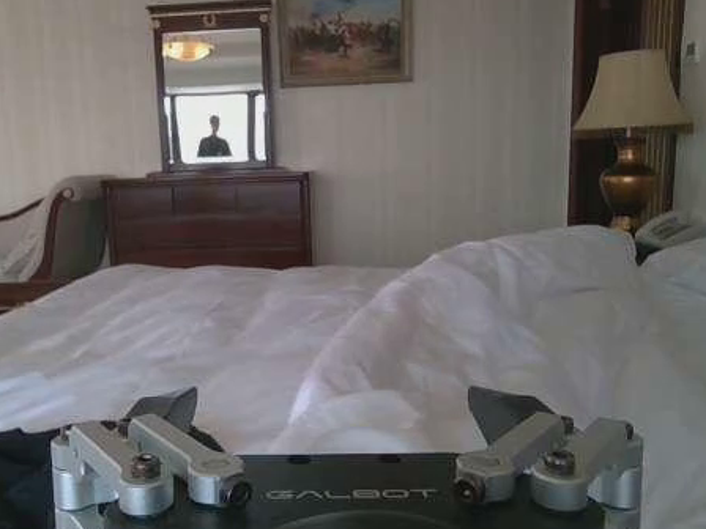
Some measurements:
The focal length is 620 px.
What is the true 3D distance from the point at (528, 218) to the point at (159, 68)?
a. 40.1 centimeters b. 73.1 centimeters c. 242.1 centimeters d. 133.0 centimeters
c. 242.1 centimeters
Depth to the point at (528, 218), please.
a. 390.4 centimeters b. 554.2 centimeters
a. 390.4 centimeters
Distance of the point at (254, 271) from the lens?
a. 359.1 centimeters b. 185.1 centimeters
b. 185.1 centimeters
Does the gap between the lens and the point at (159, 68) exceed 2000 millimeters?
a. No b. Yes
b. Yes
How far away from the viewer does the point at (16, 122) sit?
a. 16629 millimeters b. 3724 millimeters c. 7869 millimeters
b. 3724 millimeters
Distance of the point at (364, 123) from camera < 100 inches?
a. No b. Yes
a. No
